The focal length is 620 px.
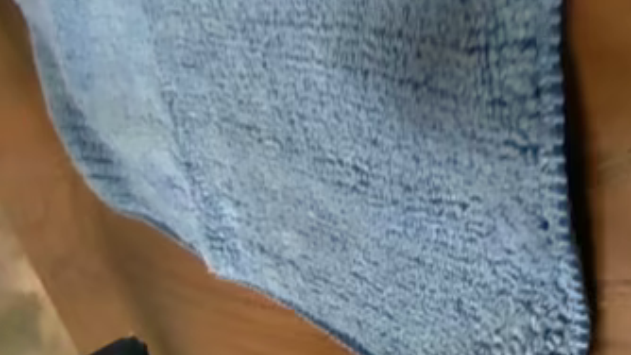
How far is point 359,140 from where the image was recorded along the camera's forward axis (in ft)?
0.408

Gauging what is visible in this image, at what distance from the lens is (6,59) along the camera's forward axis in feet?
1.255

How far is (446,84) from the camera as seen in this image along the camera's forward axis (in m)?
0.098

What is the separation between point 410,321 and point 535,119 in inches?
2.61

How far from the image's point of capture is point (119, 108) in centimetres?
23.6

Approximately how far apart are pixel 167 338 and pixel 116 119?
0.505 feet

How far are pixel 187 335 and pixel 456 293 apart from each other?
218 millimetres

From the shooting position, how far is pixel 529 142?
89mm

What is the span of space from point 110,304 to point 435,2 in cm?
40.6

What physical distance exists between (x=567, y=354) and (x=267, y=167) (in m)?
0.090

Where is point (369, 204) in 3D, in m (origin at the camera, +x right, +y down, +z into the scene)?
(0.012, 0.006, 0.131)

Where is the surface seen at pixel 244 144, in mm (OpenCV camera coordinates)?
(-18, -9, 168)

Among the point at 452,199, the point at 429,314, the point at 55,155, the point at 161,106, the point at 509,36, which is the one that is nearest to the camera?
the point at 509,36

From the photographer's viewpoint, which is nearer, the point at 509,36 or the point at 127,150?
the point at 509,36

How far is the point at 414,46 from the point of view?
3.96 inches

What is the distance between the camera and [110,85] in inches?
9.26

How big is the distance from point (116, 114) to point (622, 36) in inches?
8.09

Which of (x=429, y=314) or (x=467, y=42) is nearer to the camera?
(x=467, y=42)

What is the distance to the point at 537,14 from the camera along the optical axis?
0.258 feet

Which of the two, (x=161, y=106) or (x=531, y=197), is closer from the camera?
(x=531, y=197)

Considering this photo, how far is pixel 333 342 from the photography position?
0.579 feet

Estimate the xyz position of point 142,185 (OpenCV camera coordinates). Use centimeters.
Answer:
(-6.7, 0.3, 25.9)

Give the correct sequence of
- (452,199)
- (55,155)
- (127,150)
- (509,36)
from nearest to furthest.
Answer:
(509,36), (452,199), (127,150), (55,155)
